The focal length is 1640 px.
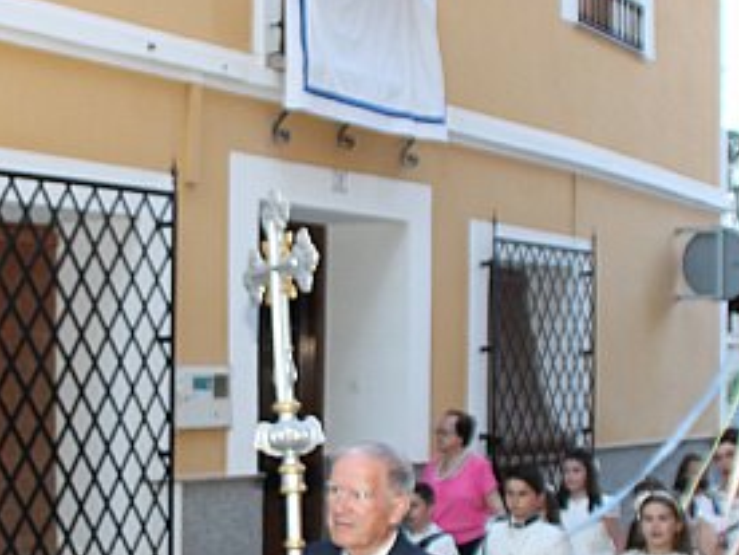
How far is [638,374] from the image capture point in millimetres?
14132

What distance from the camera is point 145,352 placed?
8.73 metres

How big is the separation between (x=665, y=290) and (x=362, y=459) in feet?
35.1

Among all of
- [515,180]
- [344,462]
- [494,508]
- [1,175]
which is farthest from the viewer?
[515,180]

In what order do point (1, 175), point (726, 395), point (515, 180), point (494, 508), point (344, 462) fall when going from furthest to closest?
point (726, 395) > point (515, 180) > point (494, 508) > point (1, 175) > point (344, 462)

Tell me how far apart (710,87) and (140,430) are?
8703 millimetres

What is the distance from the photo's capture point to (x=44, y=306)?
853 centimetres

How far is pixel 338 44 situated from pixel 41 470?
3198mm

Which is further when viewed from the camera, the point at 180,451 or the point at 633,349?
the point at 633,349

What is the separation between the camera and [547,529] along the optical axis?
27.4ft

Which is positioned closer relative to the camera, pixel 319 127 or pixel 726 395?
pixel 319 127

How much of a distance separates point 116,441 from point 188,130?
1799 mm

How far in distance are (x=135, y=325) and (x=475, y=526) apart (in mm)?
2678

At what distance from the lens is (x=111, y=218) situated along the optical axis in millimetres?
8653

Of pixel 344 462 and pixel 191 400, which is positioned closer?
pixel 344 462

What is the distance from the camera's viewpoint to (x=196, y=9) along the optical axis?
9.32 m

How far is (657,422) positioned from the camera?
14.5 metres

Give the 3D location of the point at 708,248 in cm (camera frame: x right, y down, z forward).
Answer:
(297, -25, 1457)

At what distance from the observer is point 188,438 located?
9.08 meters

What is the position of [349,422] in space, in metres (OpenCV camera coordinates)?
(-0.14, 1.00, 11.33)

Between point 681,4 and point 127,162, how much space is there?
779cm

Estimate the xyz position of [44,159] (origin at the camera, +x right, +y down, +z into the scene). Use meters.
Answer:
(-1.66, -0.60, 8.32)

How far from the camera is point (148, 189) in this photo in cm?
881
